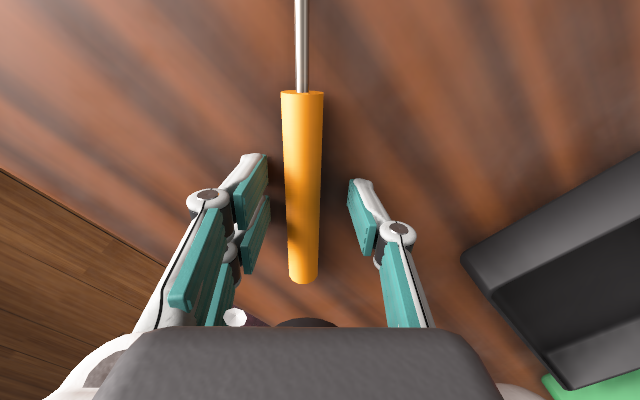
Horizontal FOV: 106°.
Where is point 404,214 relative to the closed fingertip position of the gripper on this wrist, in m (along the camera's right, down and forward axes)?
(0.062, 0.007, 0.026)

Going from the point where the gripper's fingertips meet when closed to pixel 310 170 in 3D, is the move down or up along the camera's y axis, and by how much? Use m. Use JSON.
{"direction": "up", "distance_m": 0.018}

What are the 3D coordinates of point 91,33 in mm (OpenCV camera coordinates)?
(-101, -73, 107)

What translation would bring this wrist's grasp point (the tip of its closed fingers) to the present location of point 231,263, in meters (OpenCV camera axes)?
(-0.031, 0.024, -0.031)

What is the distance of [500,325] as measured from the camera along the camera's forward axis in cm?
22.1

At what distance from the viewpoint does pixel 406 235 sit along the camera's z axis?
0.097 m

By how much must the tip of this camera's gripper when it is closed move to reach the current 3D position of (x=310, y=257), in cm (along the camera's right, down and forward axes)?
(0.0, 3.3, 1.8)

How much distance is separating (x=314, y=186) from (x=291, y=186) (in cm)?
1.2

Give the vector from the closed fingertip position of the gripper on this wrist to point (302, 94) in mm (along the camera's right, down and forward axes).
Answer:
(-1, -48, -29)

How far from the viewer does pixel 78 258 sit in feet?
3.839

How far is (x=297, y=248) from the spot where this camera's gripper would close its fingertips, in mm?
30

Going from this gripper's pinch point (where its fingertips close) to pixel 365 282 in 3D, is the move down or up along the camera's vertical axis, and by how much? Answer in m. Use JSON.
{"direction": "down", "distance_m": 0.061}

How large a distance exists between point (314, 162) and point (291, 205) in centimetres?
2.8

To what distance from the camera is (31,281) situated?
123.5 cm

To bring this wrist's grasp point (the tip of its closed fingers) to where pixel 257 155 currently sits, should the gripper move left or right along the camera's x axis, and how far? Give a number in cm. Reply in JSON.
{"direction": "left", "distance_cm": 2.7}

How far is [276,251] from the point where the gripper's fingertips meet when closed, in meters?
0.057

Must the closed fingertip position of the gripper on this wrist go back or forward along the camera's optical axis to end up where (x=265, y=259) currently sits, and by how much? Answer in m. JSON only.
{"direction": "forward", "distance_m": 0.042}

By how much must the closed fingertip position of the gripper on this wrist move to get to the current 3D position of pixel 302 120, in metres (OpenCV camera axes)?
(-0.001, -0.039, -0.024)

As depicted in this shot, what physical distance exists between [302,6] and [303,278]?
0.463 feet

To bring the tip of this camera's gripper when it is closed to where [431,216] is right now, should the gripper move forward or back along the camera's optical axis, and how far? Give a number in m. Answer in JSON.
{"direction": "forward", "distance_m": 0.027}
